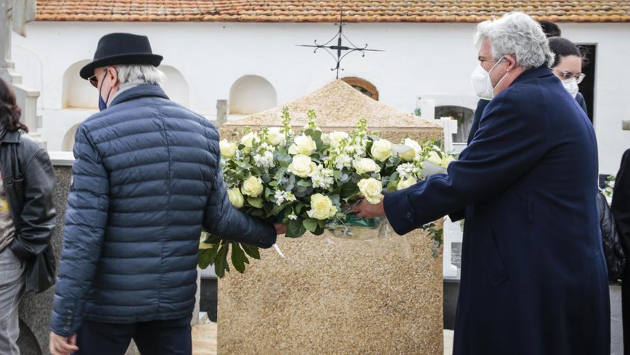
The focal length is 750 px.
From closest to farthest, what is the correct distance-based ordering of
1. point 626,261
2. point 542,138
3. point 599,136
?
point 542,138 < point 626,261 < point 599,136

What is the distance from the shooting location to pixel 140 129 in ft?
9.42

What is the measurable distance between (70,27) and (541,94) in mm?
18710

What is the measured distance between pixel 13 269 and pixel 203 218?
3.94 ft

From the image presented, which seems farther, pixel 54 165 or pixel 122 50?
pixel 54 165

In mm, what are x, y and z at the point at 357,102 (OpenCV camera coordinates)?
(253, -448, 4478)

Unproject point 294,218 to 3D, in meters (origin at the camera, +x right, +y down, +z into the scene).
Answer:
(-0.09, 0.18, 3.38)

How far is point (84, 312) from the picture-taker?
284 centimetres

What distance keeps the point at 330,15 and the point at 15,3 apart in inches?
424

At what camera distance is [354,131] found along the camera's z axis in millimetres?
3650

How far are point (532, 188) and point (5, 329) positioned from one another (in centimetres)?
262

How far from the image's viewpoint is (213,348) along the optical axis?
17.9ft

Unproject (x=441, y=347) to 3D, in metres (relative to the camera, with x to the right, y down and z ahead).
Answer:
(0.71, 0.96, 4.32)

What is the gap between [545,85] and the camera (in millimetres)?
2812

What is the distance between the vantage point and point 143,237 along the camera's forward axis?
113 inches

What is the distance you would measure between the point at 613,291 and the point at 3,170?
11.4 ft

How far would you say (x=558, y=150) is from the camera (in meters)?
2.74

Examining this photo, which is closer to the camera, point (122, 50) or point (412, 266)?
point (122, 50)

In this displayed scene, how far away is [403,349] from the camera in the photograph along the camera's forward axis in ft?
14.1

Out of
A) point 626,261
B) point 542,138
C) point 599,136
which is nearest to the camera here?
point 542,138

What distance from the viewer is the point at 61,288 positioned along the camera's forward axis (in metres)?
2.76

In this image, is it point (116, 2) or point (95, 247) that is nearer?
point (95, 247)

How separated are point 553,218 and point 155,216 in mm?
1467
